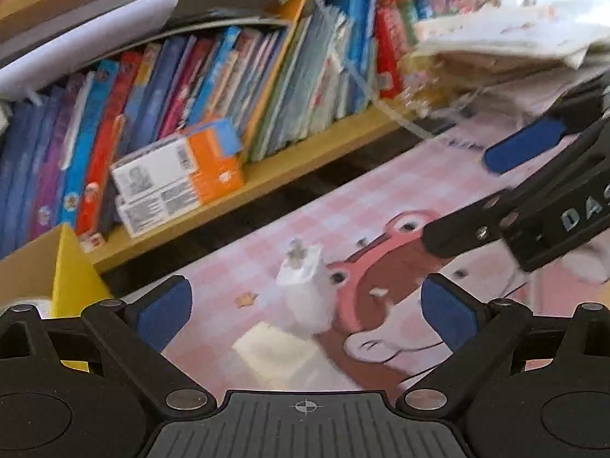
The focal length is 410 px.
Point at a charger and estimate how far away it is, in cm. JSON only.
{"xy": [307, 288], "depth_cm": 26.9}
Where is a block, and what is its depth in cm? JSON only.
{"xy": [274, 351], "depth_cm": 22.8}
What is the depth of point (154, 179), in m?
0.425
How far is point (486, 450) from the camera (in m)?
0.045
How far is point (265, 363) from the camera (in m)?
0.221
